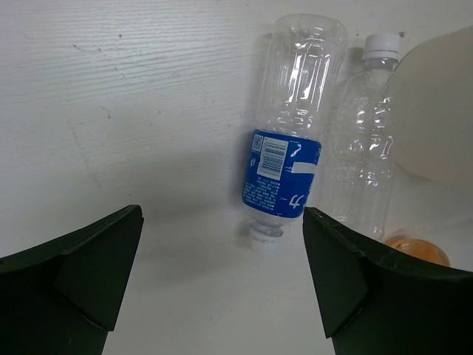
(1) How far should the jaws open to grab the blue-labelled bottle seen at (285, 174)? I need it in inches. Just the number.
Solution: 2.3
(2) For this image, determine the depth of the blue-labelled bottle seen at (285, 174). I need it in inches. Just the number.
Solution: 9.5
(3) What length does the blue-labelled bottle seen at (285, 174) have? I need it in inches. Just the number.
Solution: 7.7
